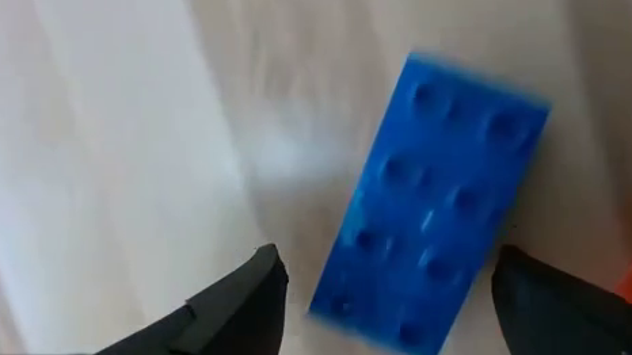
**Question:** Given 20 centimeters, is the long blue block near (431,207) nearer the camera than that?
**Answer:** yes

**Question:** How far back from the lens is the spot at (200,99)? No need to be exact.
**Answer:** roughly 12 centimeters

**Question:** I'm trying to tell which is farther from the camera, the spot at (417,352) or the spot at (14,133).
**Answer:** the spot at (14,133)

**Question:** Could you estimate how far the spot at (631,251) is from the camera? No need to be exact.
**Answer:** roughly 10 centimeters

**Question:** Distance from the long blue block near (431,207) to the spot at (631,251)? No need to be exact.
**Answer:** roughly 6 centimeters

